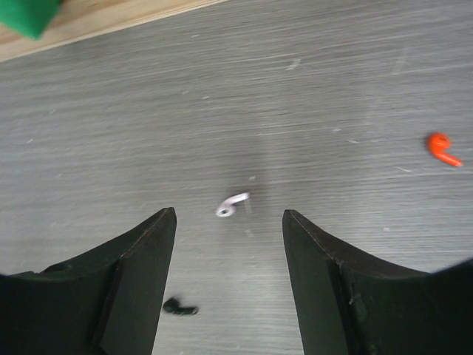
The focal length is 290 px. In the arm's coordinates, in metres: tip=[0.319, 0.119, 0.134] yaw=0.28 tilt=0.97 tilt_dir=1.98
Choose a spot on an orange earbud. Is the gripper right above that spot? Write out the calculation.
Orange earbud: at (439, 142)
Where the gripper would land: (255, 210)
Offset right in the picture ≈ 0.155 m
Offset up in the picture ≈ 0.056 m
Picture right, in the arm's axes = (cos(yaw), sin(yaw)) = (cos(0.28), sin(0.28)) = (0.961, 0.276)
Picture up, in the arm's axes = (-sin(yaw), cos(yaw)) = (-0.276, 0.961)
Move = offset right · picture right + offset up · picture up = 0.155 · (0.961, 0.276) + 0.056 · (-0.276, 0.961) = (0.133, 0.097) m
Target = tip + move = (0.319, 0.119) + (0.133, 0.097) = (0.452, 0.216) m
Length of the move = √(0.133² + 0.097²) = 0.165 m
Lined up (within 0.02 m)? 0.165 ≥ 0.02, so no
